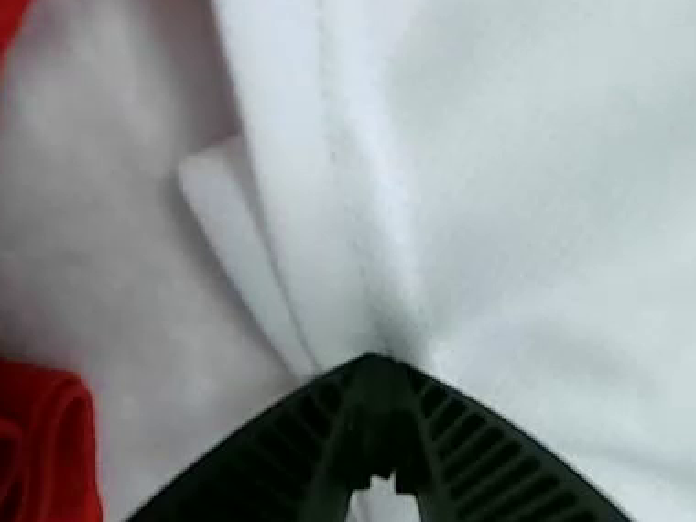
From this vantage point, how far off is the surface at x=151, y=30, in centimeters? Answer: 10.3 cm
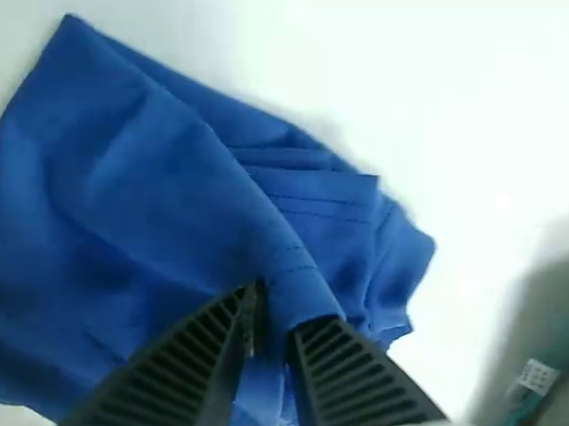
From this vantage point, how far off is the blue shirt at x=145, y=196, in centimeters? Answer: 18.3 cm
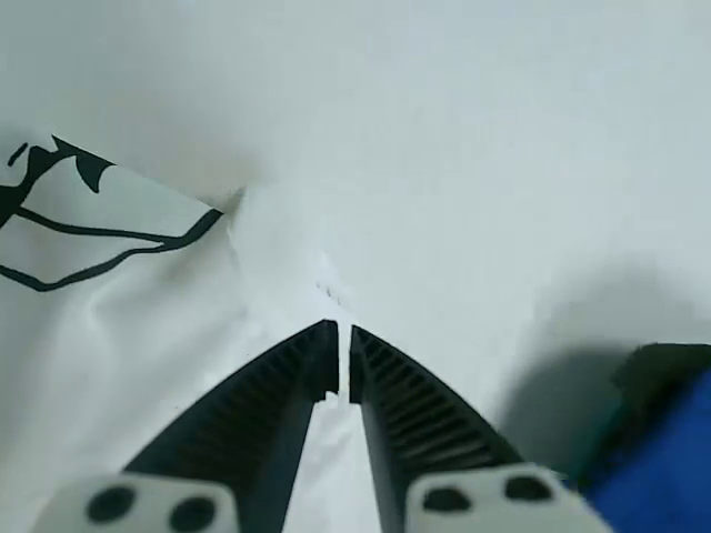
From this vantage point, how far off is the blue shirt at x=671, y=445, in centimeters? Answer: 17.8 cm
